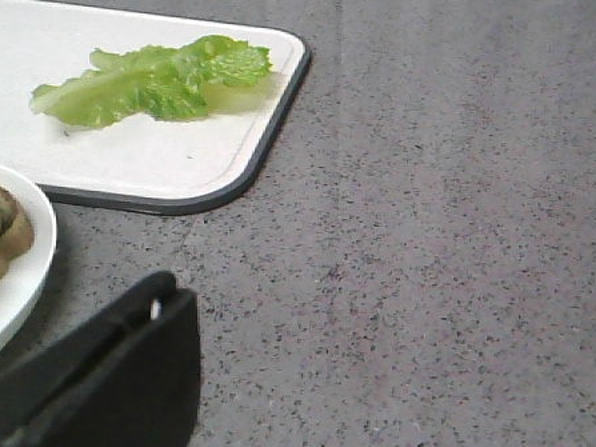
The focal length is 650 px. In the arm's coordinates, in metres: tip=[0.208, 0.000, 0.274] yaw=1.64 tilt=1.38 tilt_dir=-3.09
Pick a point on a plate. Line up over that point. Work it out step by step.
Plate: at (4, 308)
Where the gripper would land: below the picture
Error right in the picture: about -0.175 m
Error up in the picture: about 0.132 m
Picture right, in the arm's axes = (cos(yaw), sin(yaw)) = (cos(1.64), sin(1.64)) = (-0.069, 0.998)
Picture up, in the arm's axes = (-sin(yaw), cos(yaw)) = (-0.998, -0.069)
Move = error right * picture right + error up * picture up = -0.175 * (-0.069, 0.998) + 0.132 * (-0.998, -0.069) = (-0.120, -0.184) m
Goal = tip + move = (0.208, 0.000) + (-0.120, -0.184) = (0.088, -0.184) m
Distance to move = sqrt((-0.120)^2 + (-0.184)^2) = 0.220 m
Lined up to begin with (within 0.02 m)? 0.220 >= 0.02, so no
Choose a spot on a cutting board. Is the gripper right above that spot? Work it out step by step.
Cutting board: at (143, 163)
Where the gripper would land: below the picture
Error right in the picture: about -0.153 m
Error up in the picture: about 0.254 m
Picture right, in the arm's axes = (cos(yaw), sin(yaw)) = (cos(1.64), sin(1.64)) = (-0.069, 0.998)
Picture up, in the arm's axes = (-sin(yaw), cos(yaw)) = (-0.998, -0.069)
Move = error right * picture right + error up * picture up = -0.153 * (-0.069, 0.998) + 0.254 * (-0.998, -0.069) = (-0.243, -0.170) m
Goal = tip + move = (0.208, 0.000) + (-0.243, -0.170) = (-0.035, -0.170) m
Distance to move = sqrt((-0.243)^2 + (-0.170)^2) = 0.297 m
Lined up (within 0.02 m)? 0.297 >= 0.02, so no
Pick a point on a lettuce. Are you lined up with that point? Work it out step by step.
Lettuce: at (155, 82)
Where the gripper would land: below the picture
Error right in the picture: about -0.165 m
Error up in the picture: about 0.326 m
Picture right, in the arm's axes = (cos(yaw), sin(yaw)) = (cos(1.64), sin(1.64)) = (-0.069, 0.998)
Picture up, in the arm's axes = (-sin(yaw), cos(yaw)) = (-0.998, -0.069)
Move = error right * picture right + error up * picture up = -0.165 * (-0.069, 0.998) + 0.326 * (-0.998, -0.069) = (-0.314, -0.187) m
Goal = tip + move = (0.208, 0.000) + (-0.314, -0.187) = (-0.106, -0.187) m
Distance to move = sqrt((-0.314)^2 + (-0.187)^2) = 0.365 m
Lined up (within 0.02 m)? 0.365 >= 0.02, so no
